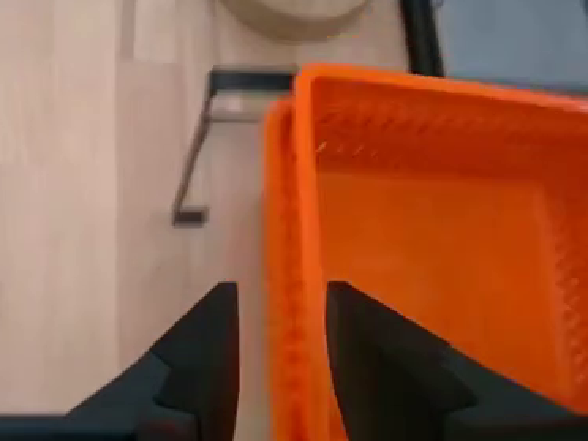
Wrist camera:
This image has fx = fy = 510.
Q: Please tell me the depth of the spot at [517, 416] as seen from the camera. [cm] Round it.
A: About 6 cm
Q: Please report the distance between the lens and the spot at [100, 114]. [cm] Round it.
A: About 34 cm
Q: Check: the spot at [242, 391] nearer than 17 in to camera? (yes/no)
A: Yes
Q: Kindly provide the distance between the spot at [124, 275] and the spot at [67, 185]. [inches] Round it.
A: About 3 in
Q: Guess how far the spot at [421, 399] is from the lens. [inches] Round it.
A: About 3 in
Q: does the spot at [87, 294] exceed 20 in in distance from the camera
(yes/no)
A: No
